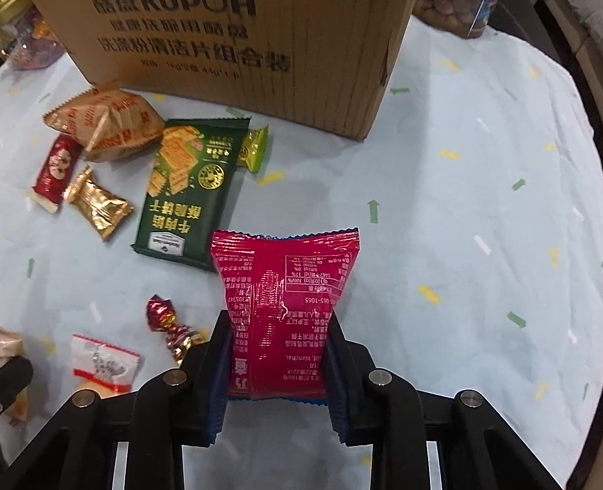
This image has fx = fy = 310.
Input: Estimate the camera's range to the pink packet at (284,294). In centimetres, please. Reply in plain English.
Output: The camera sees the pink packet at (284,294) at a depth of 10.1 cm.
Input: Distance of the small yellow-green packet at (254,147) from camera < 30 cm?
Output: Yes
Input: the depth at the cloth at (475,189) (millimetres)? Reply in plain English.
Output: From the lens, the cloth at (475,189) is about 182 mm away.
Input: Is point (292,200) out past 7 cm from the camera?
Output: Yes
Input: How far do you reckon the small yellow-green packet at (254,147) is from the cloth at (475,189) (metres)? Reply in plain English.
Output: As the crow flies, the small yellow-green packet at (254,147) to the cloth at (475,189) is 0.144 m.
